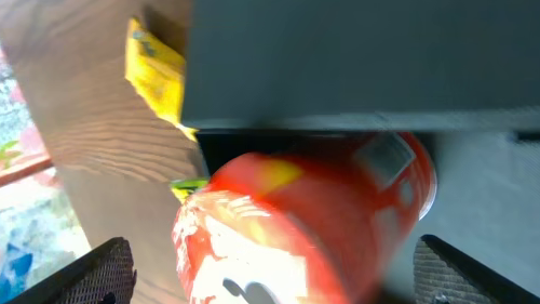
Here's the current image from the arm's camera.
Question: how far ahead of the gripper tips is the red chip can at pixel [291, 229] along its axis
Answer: 0.007m

